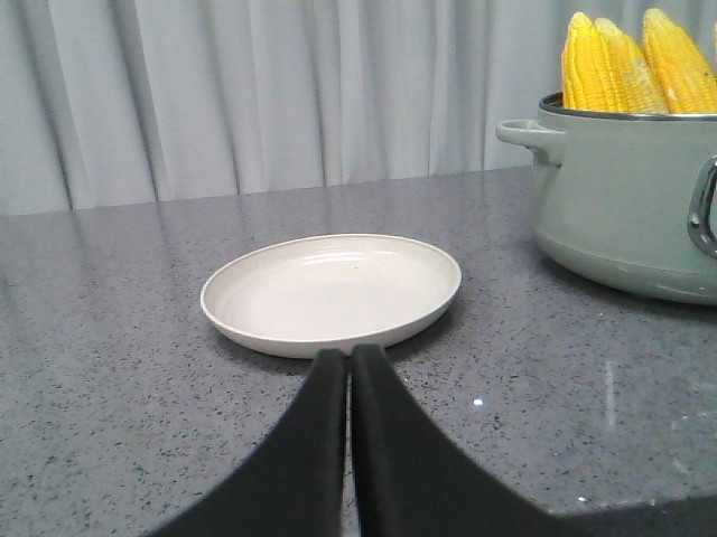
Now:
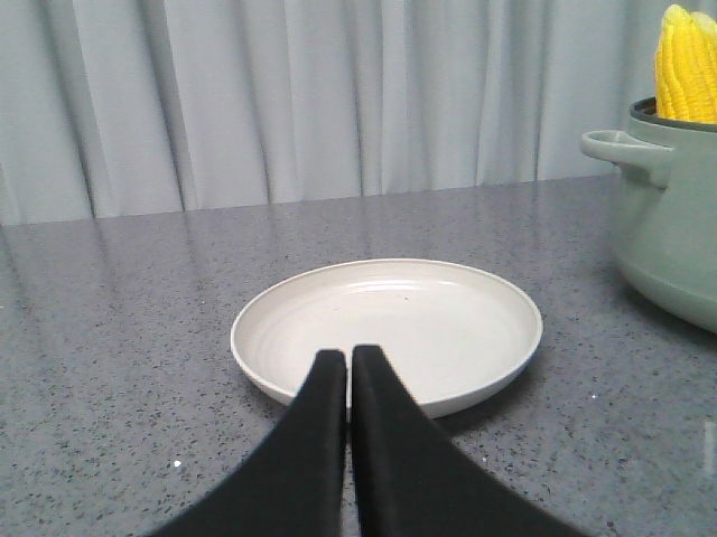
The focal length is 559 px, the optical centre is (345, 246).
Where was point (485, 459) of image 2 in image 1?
[407, 380]
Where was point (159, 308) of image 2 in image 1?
[137, 282]
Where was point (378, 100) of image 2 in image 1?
[337, 97]
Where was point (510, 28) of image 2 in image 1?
[455, 31]
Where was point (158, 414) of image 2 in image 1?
[139, 361]
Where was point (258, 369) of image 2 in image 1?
[225, 321]
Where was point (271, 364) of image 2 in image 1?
[236, 319]
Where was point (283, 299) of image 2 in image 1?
[247, 269]
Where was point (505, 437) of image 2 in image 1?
[425, 365]
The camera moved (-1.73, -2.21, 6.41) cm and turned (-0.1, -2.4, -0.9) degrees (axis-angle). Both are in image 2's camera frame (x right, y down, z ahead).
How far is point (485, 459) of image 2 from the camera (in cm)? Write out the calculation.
Match in image 1: (407, 380)
Lens distortion: small
With the camera's turn undone = (407, 380) rotated by (0.1, 2.4, 0.9) degrees = (429, 381)
Parallax in y = 381 - 459 = -78 px
Pixels from centre = 381 - 246 = 135 px
Depth = (focal length × move down - pixels from centre × move ahead) / parallax = (559 × (-2.21) - 135 × 6.41) / (-78) = (-1235.39 - 865.35) / (-78) = -2100.74 / (-78) = 26.9 cm
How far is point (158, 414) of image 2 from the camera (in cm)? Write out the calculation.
Match in image 1: (139, 361)
Lens distortion: small
With the camera's turn undone = (139, 361) rotated by (0.1, 2.4, 0.9) degrees = (164, 355)
Parallax in y = 355 - 414 = -59 px
Pixels from centre = 355 - 246 = 109 px
Depth = (focal length × move down - pixels from centre × move ahead) / parallax = (559 × (-2.21) - 109 × 6.41) / (-59) = (-1235.39 - 698.69) / (-59) = -1934.08 / (-59) = 32.8 cm
